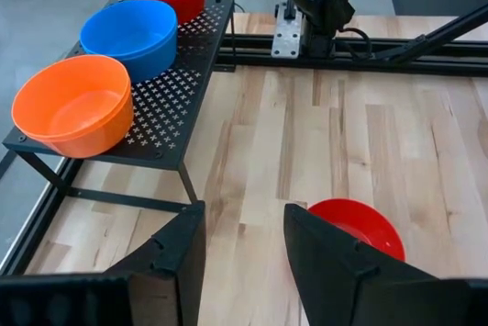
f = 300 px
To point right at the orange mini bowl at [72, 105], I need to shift 18.5 cm left and 0.1 cm up.
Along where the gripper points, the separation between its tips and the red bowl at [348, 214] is 22.8 cm.
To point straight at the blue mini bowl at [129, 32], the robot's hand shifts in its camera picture up.
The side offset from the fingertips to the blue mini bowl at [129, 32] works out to 13.7 cm left.
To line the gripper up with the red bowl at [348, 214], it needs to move 14.7 cm right.
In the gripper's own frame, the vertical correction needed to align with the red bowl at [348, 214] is 12.9 cm down.
